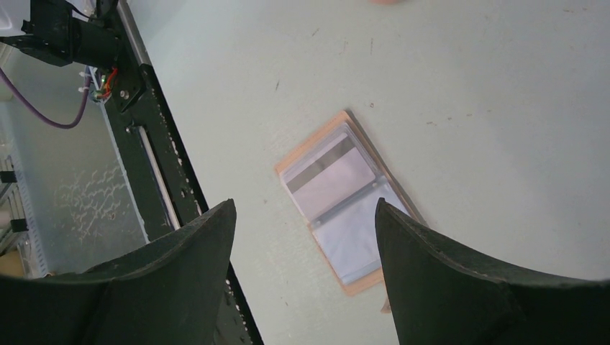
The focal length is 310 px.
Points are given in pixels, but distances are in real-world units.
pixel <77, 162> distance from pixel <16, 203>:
288mm
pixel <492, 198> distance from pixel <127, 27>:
553mm
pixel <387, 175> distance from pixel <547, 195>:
123mm
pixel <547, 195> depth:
233mm
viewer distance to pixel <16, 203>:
703mm
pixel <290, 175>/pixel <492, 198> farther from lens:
pixel <290, 175>
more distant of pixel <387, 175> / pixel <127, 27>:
pixel <127, 27>
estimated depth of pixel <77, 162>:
570mm
